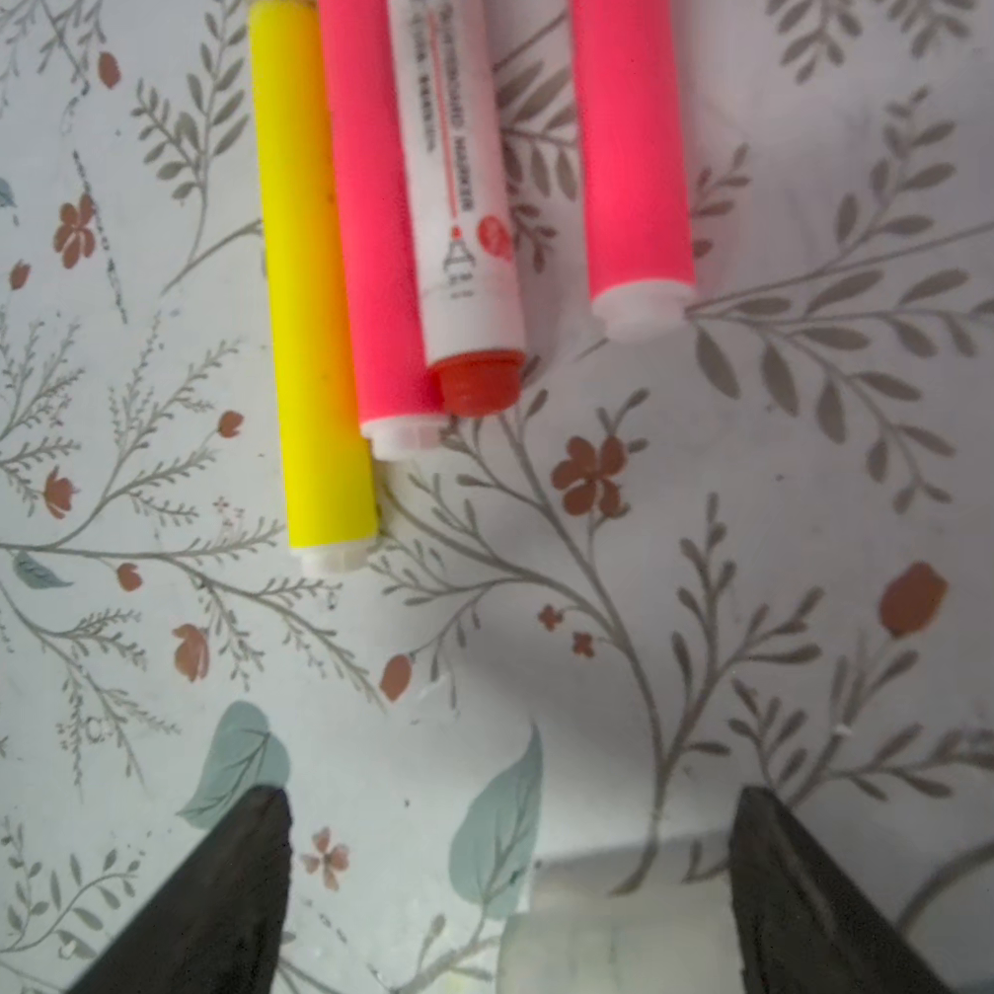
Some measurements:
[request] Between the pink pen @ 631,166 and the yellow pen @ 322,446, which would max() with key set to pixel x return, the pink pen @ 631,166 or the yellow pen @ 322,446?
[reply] the pink pen
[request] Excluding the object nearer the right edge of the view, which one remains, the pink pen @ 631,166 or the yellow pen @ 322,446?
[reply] the yellow pen
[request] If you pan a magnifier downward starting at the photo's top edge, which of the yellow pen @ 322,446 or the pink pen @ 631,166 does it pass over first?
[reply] the pink pen
